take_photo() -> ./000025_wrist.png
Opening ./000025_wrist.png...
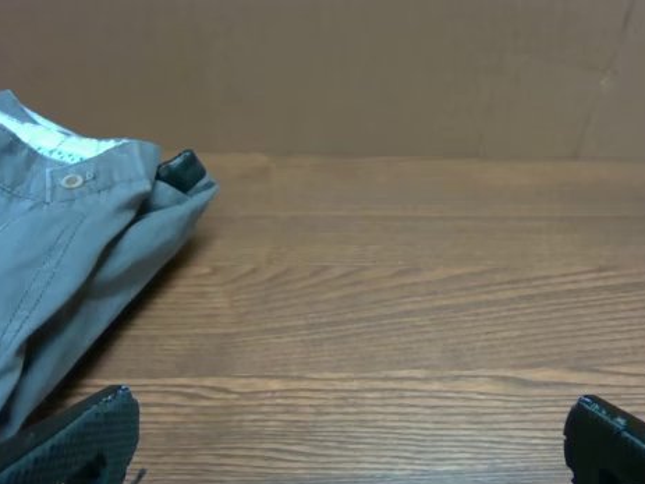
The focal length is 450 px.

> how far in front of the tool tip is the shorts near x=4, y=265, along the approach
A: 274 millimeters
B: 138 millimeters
B: 138 millimeters
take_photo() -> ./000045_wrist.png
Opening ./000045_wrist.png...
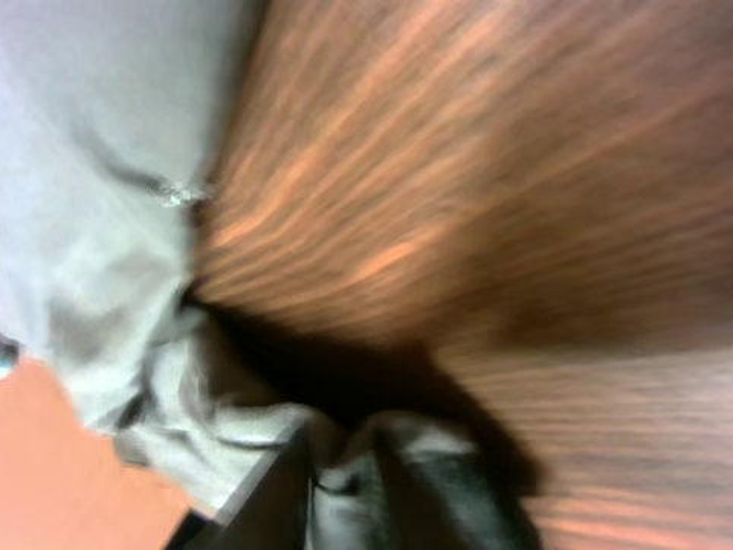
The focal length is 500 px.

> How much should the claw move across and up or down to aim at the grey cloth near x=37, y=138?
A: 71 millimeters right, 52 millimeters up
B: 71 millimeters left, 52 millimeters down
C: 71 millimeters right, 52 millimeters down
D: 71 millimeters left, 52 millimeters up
D: 71 millimeters left, 52 millimeters up
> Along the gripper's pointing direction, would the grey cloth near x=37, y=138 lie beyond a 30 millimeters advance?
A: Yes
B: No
A: Yes
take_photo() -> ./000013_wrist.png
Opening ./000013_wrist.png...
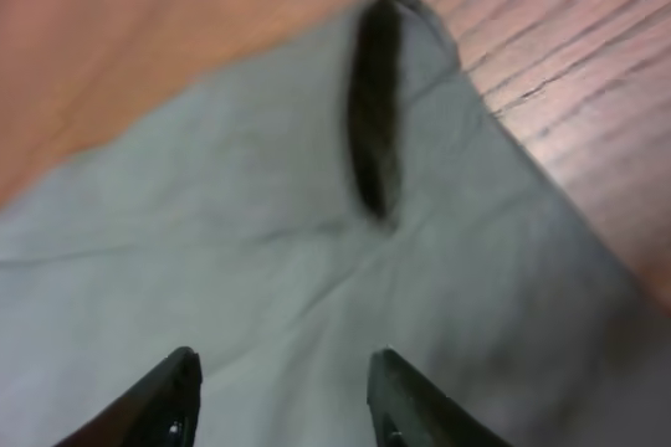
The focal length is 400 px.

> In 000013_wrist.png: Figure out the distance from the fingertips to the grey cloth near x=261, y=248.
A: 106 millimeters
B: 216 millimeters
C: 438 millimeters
A: 106 millimeters
